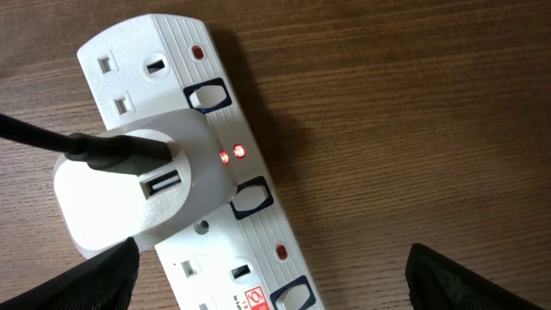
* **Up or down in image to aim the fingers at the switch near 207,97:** up
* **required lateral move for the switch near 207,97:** left
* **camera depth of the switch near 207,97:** 5.4 inches
